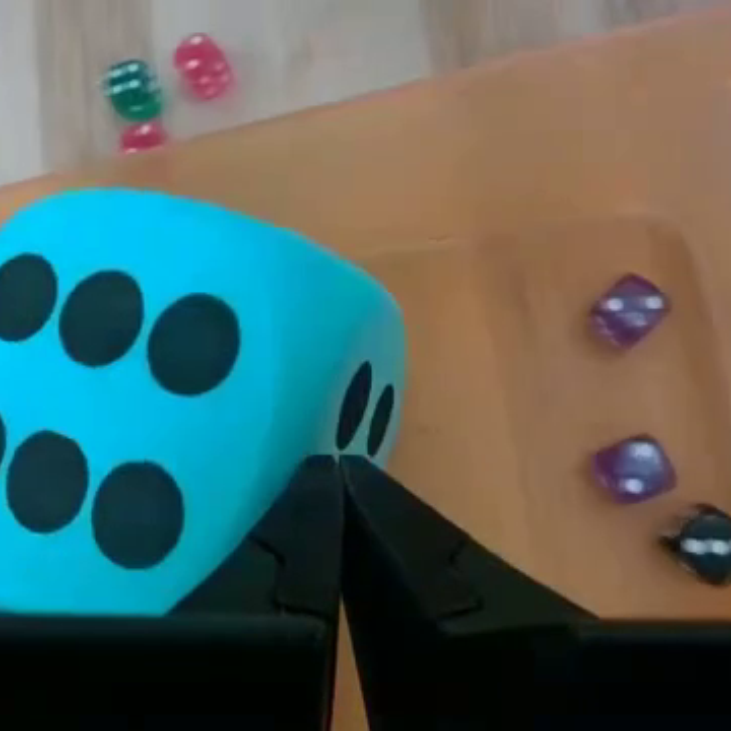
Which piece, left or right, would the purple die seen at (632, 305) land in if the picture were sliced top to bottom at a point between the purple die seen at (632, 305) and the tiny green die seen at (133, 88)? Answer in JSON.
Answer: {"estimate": "right"}
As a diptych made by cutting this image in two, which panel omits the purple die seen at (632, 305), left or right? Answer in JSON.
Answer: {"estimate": "left"}
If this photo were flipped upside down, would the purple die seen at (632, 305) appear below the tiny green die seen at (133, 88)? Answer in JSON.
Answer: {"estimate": "no"}
